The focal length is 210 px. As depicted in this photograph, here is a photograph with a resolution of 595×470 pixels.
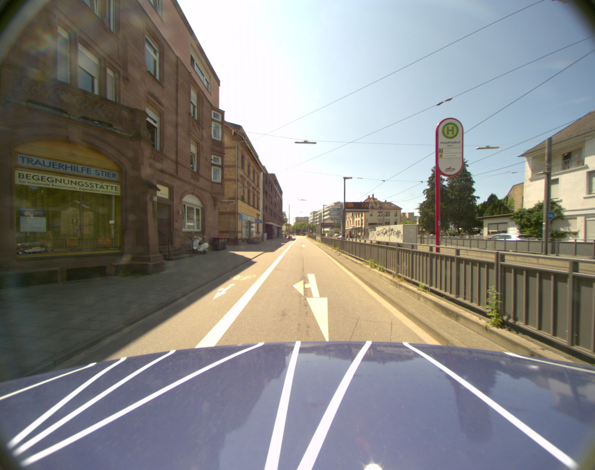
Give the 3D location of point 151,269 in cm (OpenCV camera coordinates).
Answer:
(-491, 106, 697)

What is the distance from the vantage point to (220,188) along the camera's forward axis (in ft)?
55.4

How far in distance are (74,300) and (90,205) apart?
11.2ft

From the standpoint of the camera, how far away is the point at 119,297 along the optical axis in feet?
17.0

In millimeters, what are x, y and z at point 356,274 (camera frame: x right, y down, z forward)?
(2117, 1345, 7631)

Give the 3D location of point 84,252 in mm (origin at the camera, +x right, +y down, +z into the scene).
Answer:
(-6780, 484, 6604)

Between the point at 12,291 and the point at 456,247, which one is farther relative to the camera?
the point at 456,247

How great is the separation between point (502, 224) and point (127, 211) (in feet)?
119

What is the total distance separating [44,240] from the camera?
5967 mm

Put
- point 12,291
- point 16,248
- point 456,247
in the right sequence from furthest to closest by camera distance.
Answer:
point 456,247 > point 16,248 > point 12,291

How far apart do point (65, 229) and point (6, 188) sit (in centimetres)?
156

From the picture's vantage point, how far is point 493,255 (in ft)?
39.2

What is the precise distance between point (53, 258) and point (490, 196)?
180 feet

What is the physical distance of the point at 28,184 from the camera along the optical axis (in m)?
5.45

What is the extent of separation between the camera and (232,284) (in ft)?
22.8

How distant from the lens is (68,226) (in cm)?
635

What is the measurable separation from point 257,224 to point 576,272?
31.4 meters

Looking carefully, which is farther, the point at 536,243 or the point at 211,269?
the point at 536,243

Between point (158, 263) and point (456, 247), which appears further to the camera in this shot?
point (456, 247)

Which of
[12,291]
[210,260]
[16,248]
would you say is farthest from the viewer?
[210,260]

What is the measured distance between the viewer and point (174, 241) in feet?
39.0

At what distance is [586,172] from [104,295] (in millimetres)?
33296

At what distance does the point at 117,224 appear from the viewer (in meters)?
6.92
